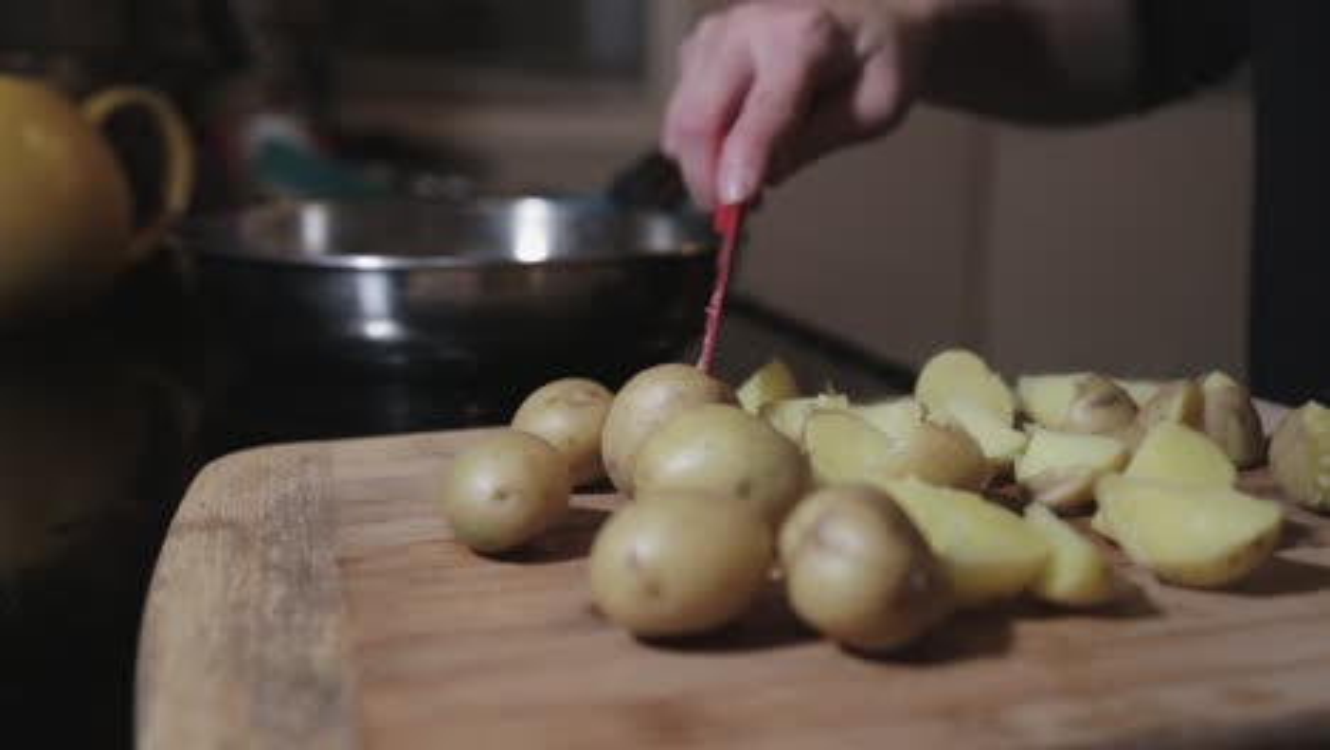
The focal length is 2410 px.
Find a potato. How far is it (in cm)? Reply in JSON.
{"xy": [1189, 529], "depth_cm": 65.2}
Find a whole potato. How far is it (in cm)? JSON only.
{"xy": [680, 563], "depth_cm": 60.2}
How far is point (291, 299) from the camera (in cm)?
87.9
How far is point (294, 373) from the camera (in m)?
0.939
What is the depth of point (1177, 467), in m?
0.700
